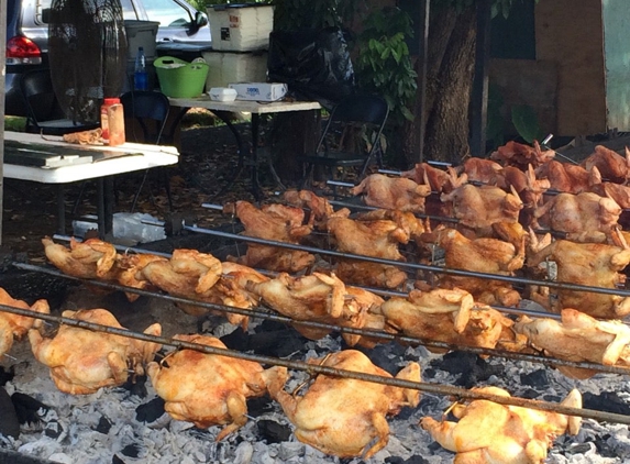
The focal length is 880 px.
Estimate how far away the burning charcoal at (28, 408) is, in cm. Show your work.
Opposite edges: (14, 408), (50, 408)
Actual span: about 15.4 cm
Apparent span = 50 - 14 = 36 px
Depth = focal length * actual span / apparent span = 880 * 15.4 / 36 = 376.4 cm
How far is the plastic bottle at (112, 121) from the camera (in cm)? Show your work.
Opposite edges: (111, 97), (113, 146)
Actual span: about 29.2 cm
Apparent span = sqrt((113 - 111)^2 + (146 - 97)^2) = 49 px
Depth = focal length * actual span / apparent span = 880 * 29.2 / 49 = 524.4 cm
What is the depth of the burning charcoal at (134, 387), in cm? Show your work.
Opposite edges: (121, 387), (146, 387)
Actual span: about 11.3 cm
Apparent span = 146 - 121 = 25 px
Depth = focal length * actual span / apparent span = 880 * 11.3 / 25 = 397.8 cm
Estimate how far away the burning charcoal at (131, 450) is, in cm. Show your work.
Opposite edges: (121, 450), (140, 450)
Actual span: about 7.7 cm
Apparent span = 140 - 121 = 19 px
Depth = focal length * actual span / apparent span = 880 * 7.7 / 19 = 356.6 cm
